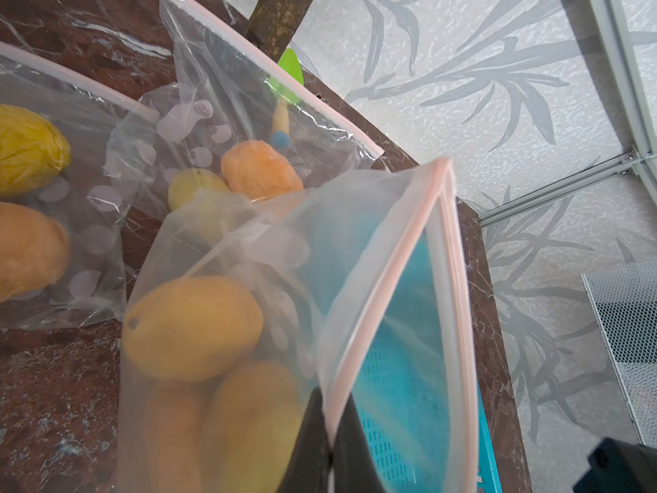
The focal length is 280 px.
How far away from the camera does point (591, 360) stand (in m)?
0.62

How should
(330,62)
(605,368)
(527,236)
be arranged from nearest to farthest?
(330,62) → (605,368) → (527,236)

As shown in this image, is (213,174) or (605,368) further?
(605,368)

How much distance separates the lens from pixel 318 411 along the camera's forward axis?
0.08 meters

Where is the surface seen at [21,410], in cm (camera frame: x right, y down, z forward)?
(-21.2, 10.6, 19.4)

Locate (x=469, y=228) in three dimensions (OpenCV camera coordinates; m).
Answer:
(0.409, -0.049, 0.799)

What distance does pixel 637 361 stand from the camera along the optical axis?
50.1 cm

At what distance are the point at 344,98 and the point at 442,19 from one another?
0.22 metres

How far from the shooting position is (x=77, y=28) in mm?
293

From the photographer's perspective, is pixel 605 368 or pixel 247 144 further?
pixel 605 368

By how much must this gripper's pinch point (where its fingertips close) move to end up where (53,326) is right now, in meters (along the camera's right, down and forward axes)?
(-0.213, 0.008, 0.119)

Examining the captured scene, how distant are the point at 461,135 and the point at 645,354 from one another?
1.758 feet

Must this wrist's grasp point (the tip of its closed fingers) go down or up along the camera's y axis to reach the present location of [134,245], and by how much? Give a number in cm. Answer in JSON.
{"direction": "up", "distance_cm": 5.1}

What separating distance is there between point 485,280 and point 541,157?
33.3 cm

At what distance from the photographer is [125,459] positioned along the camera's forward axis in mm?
212

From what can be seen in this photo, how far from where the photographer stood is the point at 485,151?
70.8 centimetres

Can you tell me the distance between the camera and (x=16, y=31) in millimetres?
258

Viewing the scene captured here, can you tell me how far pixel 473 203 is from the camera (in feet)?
2.90

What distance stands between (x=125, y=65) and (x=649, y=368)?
36.09 inches

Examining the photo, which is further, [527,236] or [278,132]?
[527,236]

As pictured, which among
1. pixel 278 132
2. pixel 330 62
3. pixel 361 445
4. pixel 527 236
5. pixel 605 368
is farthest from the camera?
pixel 527 236

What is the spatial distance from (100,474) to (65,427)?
0.04m

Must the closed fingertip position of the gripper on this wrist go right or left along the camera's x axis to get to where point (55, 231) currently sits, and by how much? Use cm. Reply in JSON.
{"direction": "left", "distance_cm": 19.6}

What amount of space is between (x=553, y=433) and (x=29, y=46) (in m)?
1.06

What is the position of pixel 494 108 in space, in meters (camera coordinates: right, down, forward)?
(0.370, -0.288, 0.610)

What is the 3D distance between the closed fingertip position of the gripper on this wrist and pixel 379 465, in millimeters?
159

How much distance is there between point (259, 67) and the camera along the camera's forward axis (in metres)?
0.28
